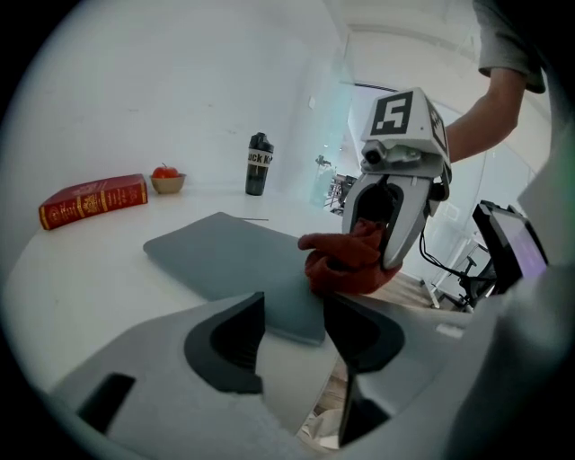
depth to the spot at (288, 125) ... 0.765 m.
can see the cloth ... True.
